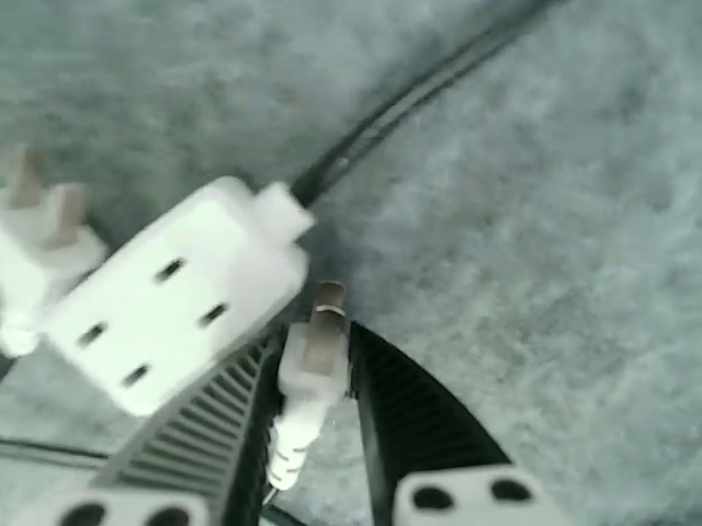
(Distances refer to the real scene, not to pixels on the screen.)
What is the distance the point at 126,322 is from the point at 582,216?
0.107m

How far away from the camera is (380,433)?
0.089 metres

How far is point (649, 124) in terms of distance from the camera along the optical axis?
0.359 feet

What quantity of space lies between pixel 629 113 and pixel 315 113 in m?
0.068

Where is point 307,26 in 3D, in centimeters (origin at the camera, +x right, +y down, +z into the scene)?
(-0.8, -4.8, 9.9)

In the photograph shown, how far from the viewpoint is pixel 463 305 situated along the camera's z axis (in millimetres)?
129

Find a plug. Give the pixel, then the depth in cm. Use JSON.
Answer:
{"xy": [315, 351], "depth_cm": 10.9}

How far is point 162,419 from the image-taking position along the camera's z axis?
9.1cm

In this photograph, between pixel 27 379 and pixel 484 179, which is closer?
pixel 484 179

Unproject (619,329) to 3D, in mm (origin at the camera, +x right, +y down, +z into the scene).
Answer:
(72, 17, 132)

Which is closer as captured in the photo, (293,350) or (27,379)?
(293,350)

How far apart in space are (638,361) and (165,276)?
12.5 centimetres

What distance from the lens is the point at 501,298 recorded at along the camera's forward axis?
12.8 centimetres

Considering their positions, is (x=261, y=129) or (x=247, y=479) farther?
(x=261, y=129)

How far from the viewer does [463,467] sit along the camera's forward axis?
79 mm

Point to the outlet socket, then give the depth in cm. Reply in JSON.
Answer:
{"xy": [166, 297], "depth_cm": 10.4}

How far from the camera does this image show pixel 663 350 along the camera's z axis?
0.443ft

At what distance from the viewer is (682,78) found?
10.5cm

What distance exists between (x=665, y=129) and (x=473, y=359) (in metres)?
0.072
